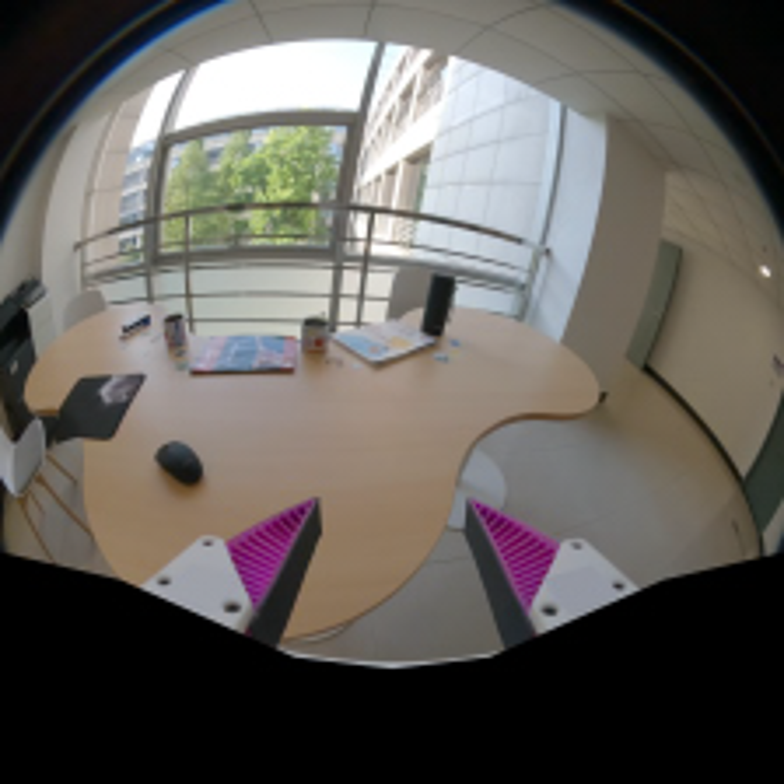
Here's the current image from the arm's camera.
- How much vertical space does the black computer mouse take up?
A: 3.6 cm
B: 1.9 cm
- A
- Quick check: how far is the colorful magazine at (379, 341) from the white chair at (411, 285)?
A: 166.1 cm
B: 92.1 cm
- B
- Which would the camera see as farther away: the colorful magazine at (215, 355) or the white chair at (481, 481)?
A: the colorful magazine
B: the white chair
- B
